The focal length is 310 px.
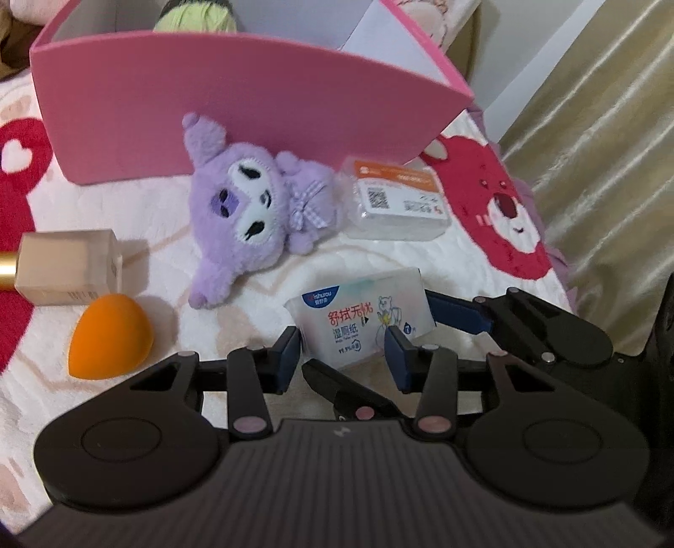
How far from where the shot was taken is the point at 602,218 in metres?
0.53

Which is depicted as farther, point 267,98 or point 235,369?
point 267,98

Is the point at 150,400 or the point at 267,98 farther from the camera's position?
the point at 267,98

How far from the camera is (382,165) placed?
24.5 centimetres

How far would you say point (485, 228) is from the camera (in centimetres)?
31.8

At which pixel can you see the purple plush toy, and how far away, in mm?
(249, 215), 162 mm

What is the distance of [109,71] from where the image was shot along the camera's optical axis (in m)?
0.10

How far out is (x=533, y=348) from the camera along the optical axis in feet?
0.43

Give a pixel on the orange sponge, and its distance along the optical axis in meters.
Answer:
(112,334), 0.109 meters

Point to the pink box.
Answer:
(236, 122)

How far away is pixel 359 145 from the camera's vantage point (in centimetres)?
22.8

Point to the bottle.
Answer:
[68,269]

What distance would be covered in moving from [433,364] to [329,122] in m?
0.17

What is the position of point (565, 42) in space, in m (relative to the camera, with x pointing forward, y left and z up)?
(0.556, -0.655, 0.645)

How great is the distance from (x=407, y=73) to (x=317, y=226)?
114mm

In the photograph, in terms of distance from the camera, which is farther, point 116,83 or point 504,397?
point 116,83

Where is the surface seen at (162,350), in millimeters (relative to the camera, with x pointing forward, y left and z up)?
(144, 96, -47)

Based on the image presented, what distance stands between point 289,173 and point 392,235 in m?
0.10

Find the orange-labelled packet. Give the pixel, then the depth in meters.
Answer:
(396,197), 0.234 meters

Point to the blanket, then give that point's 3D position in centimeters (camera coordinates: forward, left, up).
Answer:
[379, 261], at (23.7, -2.9, 0.2)

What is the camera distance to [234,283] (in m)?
0.18

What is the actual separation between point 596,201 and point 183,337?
0.78 meters

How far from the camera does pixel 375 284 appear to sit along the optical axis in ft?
0.54
